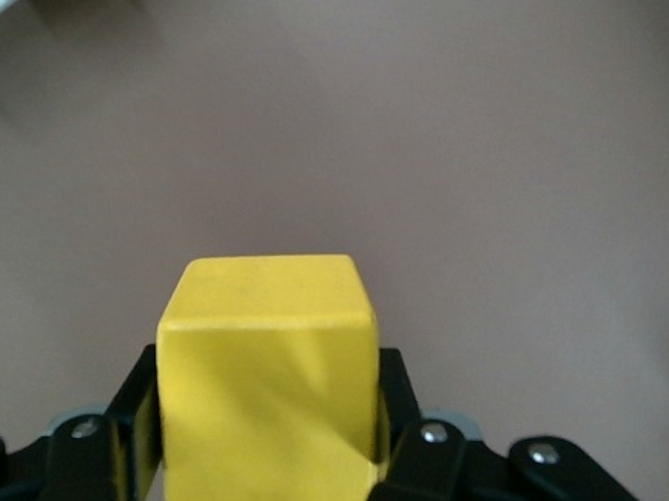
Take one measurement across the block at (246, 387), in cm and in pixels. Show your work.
Physical size ≈ 4.9 cm
Endpoints: (159, 392), (378, 381)
Size in the image = sqrt((378 - 159)^2 + (392 - 381)^2) = 219 px
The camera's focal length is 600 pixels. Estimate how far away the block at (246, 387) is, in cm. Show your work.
Distance from the camera = focal length * physical size / size in the image = 600 * 4.9 / 219 = 13.4 cm
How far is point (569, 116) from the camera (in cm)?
52.6
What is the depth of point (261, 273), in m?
0.167
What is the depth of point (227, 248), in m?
0.565
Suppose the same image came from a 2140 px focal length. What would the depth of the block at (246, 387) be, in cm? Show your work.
Distance from the camera = focal length * physical size / size in the image = 2140 * 4.9 / 219 = 47.9 cm
